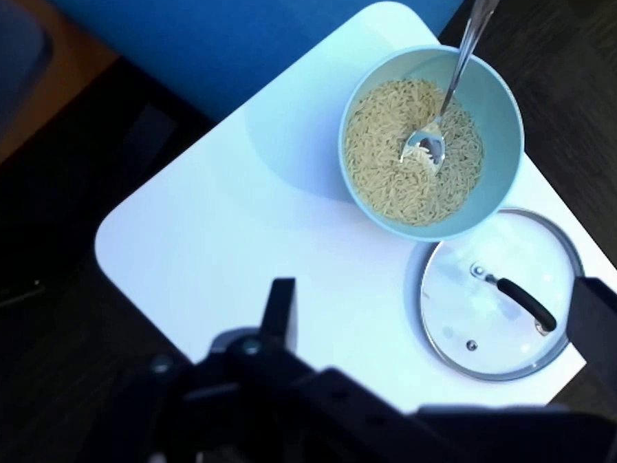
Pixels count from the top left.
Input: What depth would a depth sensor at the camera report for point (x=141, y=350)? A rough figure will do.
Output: Point (x=141, y=350) has a depth from the camera of 1084 millimetres.
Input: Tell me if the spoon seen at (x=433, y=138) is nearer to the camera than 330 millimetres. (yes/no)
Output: no
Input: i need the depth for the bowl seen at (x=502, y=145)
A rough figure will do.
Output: The bowl seen at (x=502, y=145) appears at a camera distance of 410 millimetres.
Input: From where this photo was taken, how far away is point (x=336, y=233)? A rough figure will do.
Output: The depth of point (x=336, y=233) is 457 millimetres.
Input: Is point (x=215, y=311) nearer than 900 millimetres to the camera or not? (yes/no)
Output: yes
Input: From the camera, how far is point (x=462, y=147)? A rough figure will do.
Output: Point (x=462, y=147) lies at roughly 429 millimetres from the camera.
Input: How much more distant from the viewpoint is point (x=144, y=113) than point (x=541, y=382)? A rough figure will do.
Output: How much farther point (x=144, y=113) is than point (x=541, y=382) from the camera: 610 millimetres.
